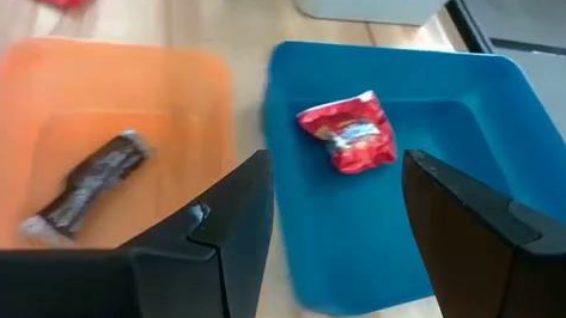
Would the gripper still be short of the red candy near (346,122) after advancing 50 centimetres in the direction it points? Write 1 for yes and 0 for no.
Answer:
0
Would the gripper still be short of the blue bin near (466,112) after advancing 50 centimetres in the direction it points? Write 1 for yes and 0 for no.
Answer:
0
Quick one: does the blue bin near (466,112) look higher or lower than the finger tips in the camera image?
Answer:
higher
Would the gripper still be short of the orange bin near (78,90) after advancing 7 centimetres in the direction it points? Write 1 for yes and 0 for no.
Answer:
1
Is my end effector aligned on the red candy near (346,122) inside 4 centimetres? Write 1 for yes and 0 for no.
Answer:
0
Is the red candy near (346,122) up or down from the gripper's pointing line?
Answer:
down
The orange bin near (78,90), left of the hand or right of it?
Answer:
left
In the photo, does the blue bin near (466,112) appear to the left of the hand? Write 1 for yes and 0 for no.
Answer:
0
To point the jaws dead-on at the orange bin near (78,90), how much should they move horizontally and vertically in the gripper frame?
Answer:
left 16.9 centimetres, down 2.7 centimetres
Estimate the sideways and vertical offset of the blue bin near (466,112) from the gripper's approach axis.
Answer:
right 15.0 centimetres, down 9.7 centimetres
